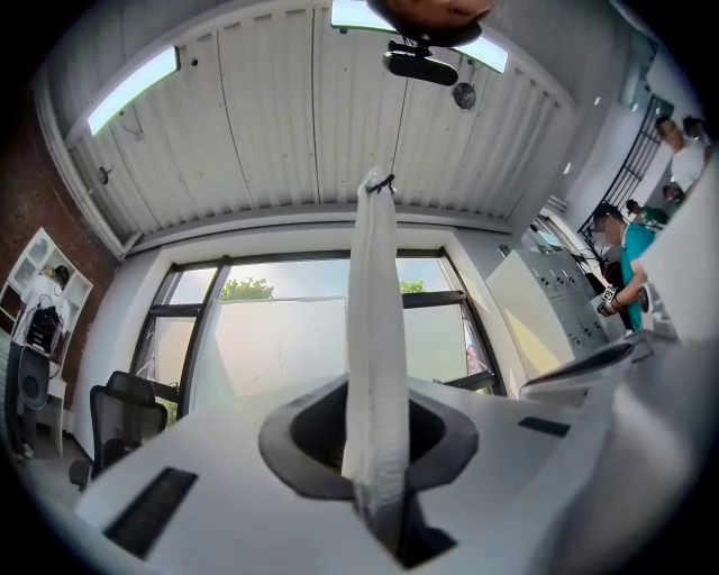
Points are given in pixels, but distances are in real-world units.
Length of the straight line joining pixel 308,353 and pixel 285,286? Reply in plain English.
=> The actual distance between pixel 308,353 and pixel 285,286 is close to 0.71 metres.
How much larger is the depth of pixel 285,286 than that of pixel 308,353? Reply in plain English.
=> Relative to pixel 308,353, pixel 285,286 is further back by 0.36 metres.
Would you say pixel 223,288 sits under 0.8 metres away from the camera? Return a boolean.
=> false
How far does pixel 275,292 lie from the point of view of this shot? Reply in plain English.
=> In camera coordinates, pixel 275,292 has a depth of 1.55 metres.
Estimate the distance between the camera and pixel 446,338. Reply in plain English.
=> The estimated depth of pixel 446,338 from the camera is 1.37 metres.
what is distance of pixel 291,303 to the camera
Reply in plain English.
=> The depth of pixel 291,303 is 1.49 metres.
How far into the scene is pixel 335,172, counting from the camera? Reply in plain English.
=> The depth of pixel 335,172 is 1.40 metres.
